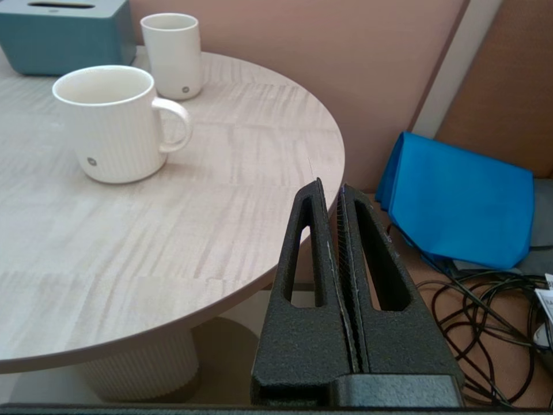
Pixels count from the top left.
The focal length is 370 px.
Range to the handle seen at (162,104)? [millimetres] About 363 millimetres
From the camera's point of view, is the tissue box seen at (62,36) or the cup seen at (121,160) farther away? The tissue box
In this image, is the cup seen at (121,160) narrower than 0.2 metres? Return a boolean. True
